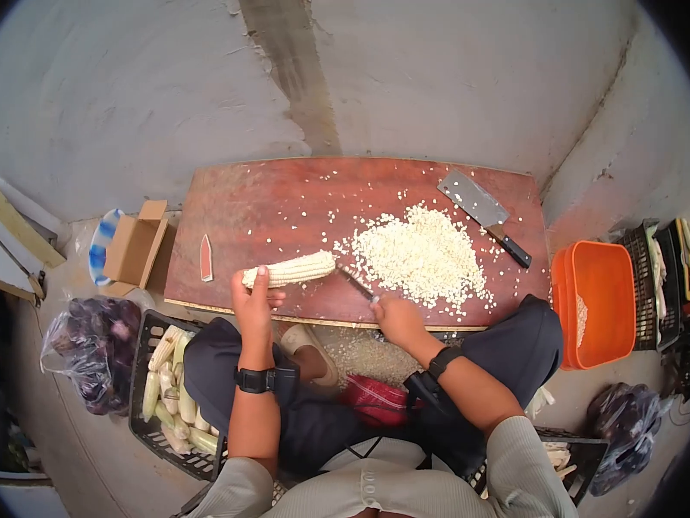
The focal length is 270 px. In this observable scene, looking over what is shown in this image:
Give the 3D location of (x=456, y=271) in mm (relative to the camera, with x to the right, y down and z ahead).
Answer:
(239, 25, 529)

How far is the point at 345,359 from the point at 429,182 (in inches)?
21.65

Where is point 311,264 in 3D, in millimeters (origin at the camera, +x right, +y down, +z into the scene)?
(-53, 9, 425)

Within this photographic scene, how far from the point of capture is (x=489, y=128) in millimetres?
494

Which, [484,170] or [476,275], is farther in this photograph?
[484,170]

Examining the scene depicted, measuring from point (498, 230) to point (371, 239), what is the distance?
0.305m

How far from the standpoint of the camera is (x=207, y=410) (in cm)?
34.9

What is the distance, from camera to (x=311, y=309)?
21.21 inches

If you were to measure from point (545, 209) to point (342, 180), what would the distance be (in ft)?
2.076

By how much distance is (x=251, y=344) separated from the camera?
33.8 cm

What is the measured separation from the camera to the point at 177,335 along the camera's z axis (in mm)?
679

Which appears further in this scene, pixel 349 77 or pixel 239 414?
pixel 349 77

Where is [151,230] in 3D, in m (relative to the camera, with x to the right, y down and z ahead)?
(-0.694, -0.104, 0.761)

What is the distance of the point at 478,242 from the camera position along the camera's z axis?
0.548m

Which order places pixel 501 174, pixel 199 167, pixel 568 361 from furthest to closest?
pixel 199 167 → pixel 501 174 → pixel 568 361

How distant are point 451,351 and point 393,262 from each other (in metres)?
0.224

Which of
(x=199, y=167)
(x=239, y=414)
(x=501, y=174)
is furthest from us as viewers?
(x=199, y=167)

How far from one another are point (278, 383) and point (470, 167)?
2.118 ft

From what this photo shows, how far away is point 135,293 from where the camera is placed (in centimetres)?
85.4

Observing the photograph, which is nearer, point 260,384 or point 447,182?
point 260,384

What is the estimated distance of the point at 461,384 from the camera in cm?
33.7

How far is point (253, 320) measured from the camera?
34.1 centimetres

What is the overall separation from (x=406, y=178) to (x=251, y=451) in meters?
0.633
